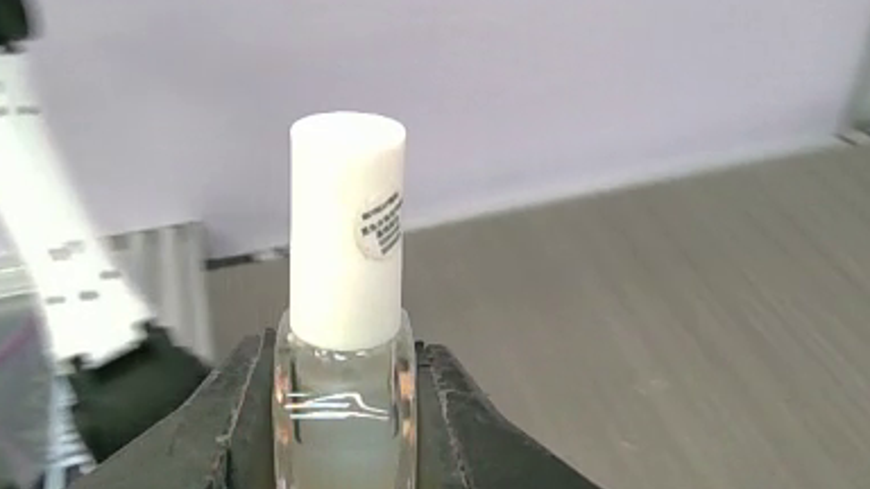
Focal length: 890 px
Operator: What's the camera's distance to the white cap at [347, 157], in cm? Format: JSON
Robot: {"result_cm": 11}
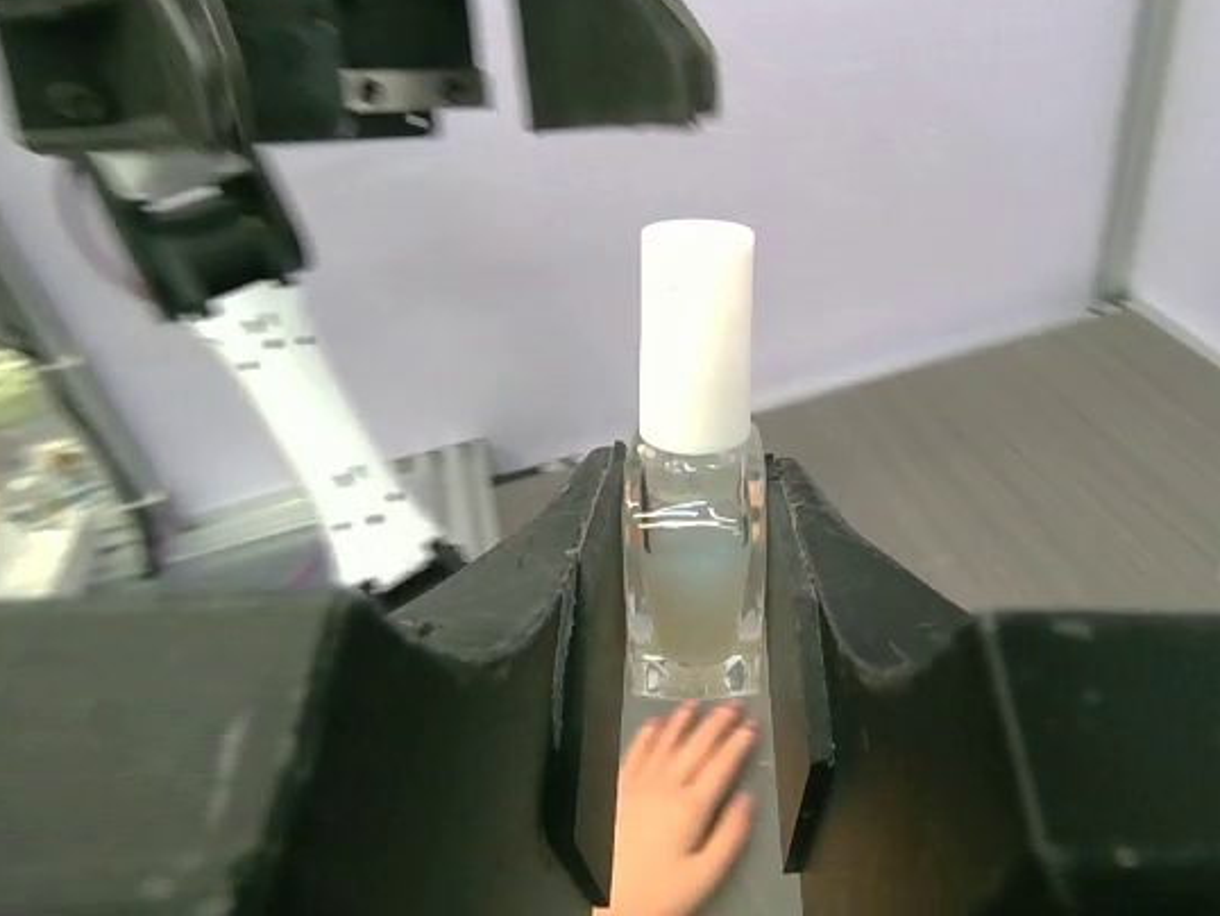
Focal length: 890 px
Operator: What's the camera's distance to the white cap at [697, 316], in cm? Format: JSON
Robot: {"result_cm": 12}
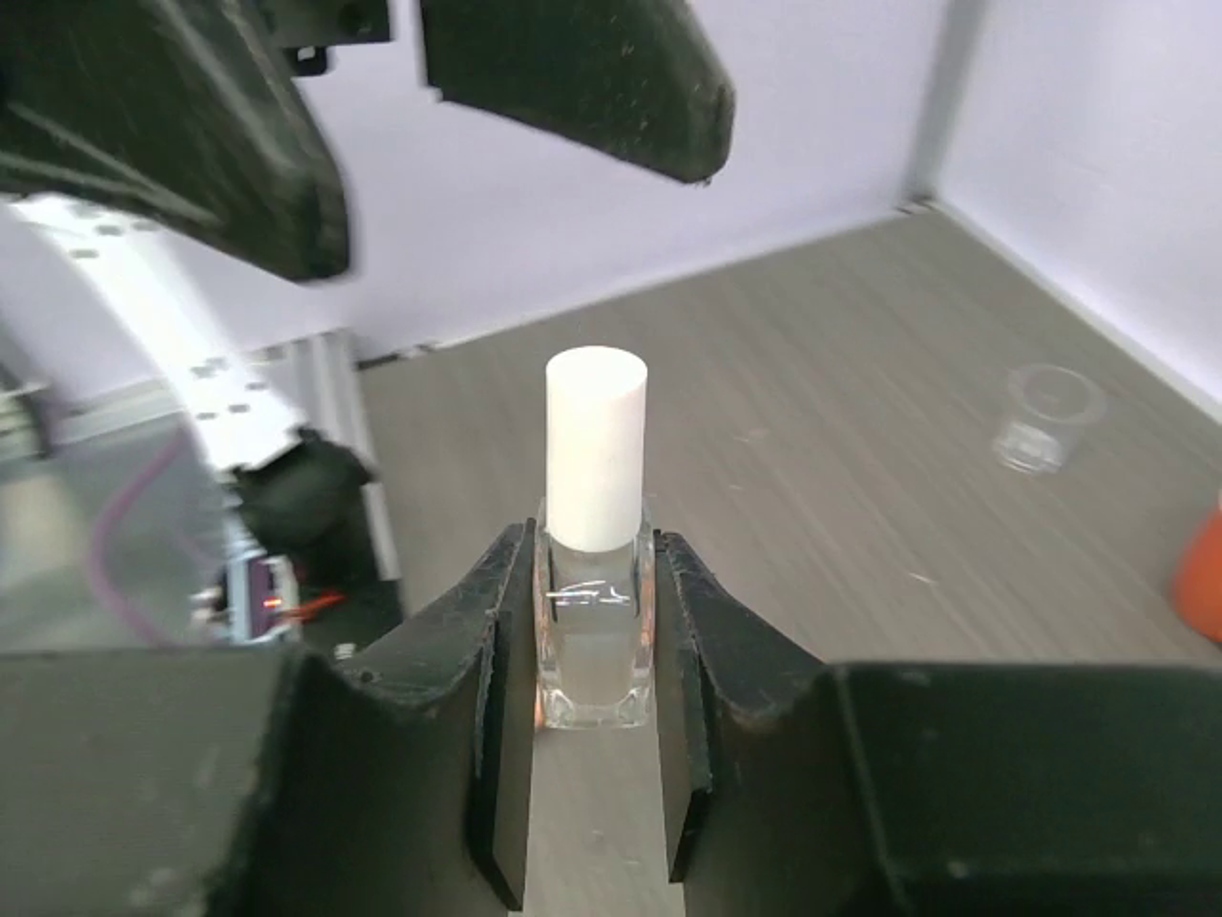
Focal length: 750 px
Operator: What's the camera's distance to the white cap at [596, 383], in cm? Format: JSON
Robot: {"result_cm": 11}
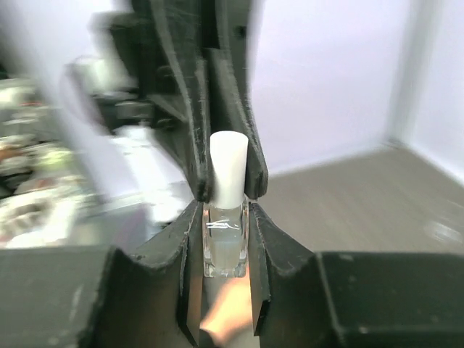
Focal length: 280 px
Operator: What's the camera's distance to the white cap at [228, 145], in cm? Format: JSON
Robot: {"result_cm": 11}
